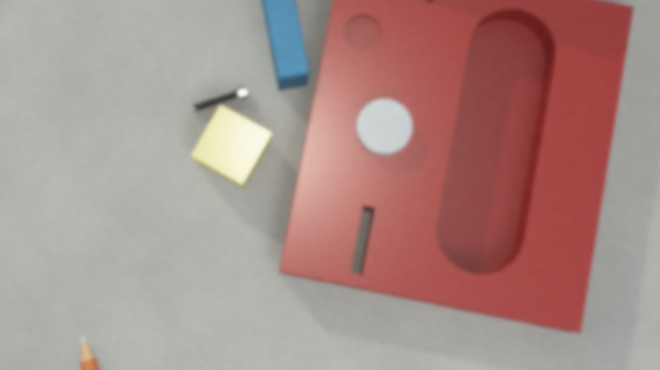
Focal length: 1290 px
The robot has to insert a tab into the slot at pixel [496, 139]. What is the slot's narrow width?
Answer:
5 cm
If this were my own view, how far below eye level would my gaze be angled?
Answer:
84°
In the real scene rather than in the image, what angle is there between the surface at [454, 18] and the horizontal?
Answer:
0°
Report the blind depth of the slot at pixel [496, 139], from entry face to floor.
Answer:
3 cm
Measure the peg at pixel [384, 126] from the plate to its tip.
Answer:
1 cm
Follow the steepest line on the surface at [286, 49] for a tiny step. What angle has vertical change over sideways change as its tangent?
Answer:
0°
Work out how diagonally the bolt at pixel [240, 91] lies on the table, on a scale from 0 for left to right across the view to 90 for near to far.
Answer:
19°
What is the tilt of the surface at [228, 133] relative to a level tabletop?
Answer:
0°
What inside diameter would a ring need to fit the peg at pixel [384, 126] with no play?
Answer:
3 cm
